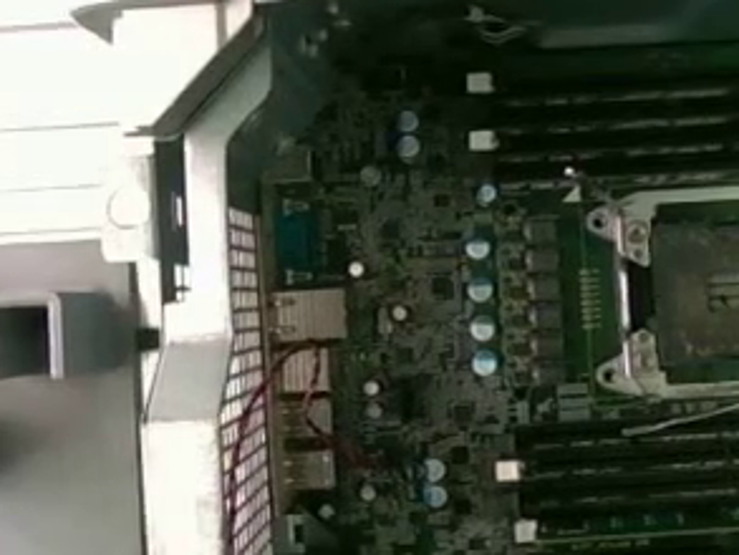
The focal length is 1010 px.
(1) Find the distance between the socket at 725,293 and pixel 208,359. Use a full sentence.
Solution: The straight-line distance between the socket at 725,293 and pixel 208,359 is 204 millimetres.
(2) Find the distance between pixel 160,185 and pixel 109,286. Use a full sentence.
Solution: The straight-line distance between pixel 160,185 and pixel 109,286 is 165 millimetres.
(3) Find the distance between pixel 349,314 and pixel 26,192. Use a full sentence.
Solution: The straight-line distance between pixel 349,314 and pixel 26,192 is 136 millimetres.
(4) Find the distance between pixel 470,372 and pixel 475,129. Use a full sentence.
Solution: The straight-line distance between pixel 470,372 and pixel 475,129 is 86 millimetres.
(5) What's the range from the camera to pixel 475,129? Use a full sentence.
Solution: The distance from the camera to pixel 475,129 is 349 millimetres.
